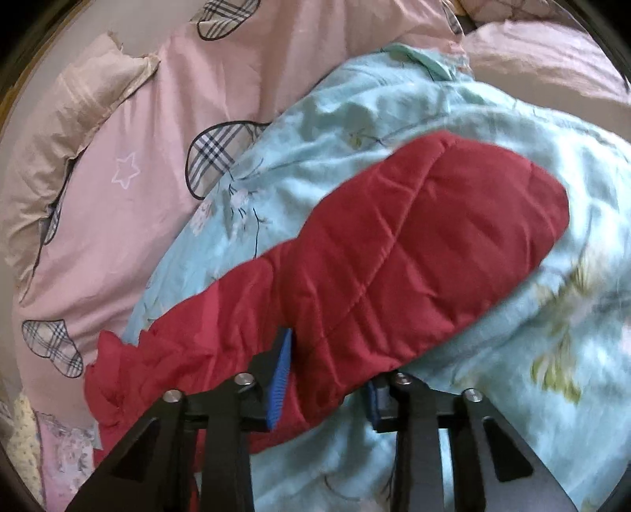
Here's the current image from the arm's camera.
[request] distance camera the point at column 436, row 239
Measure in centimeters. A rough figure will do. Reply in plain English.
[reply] The camera depth at the point at column 436, row 239 is 9cm.
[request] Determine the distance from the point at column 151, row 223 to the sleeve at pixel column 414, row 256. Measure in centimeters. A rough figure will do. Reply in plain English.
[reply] Measured in 3D, the distance from the point at column 151, row 223 to the sleeve at pixel column 414, row 256 is 40cm.
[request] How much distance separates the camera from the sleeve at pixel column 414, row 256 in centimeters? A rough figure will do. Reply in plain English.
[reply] In this image, the depth of the sleeve at pixel column 414, row 256 is roughly 9cm.
